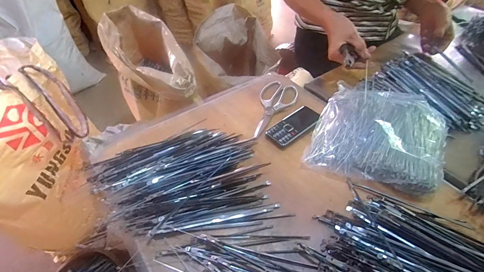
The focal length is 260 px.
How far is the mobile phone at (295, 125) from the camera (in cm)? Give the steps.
Opposite edges: (271, 142), (314, 111)
Real size across the view ≈ 10.7 cm
Apparent size = √((314 - 271)² + (142 - 111)²) = 53 px
Distance = focal length × real size / apparent size = 260 × 10.7 / 53 = 52.5 cm
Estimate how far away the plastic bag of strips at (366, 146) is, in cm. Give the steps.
Opposite edges: (315, 126), (443, 160)
Real size across the view ≈ 25.0 cm
Apparent size = √((443 - 315)² + (160 - 126)²) = 132 px
Distance = focal length × real size / apparent size = 260 × 25.0 / 132 = 49.2 cm
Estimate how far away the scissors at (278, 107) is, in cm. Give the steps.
Opposite edges: (253, 135), (298, 92)
Real size across the view ≈ 13.7 cm
Apparent size = √((298 - 253)² + (135 - 92)²) = 62 px
Distance = focal length × real size / apparent size = 260 × 13.7 / 62 = 57.5 cm
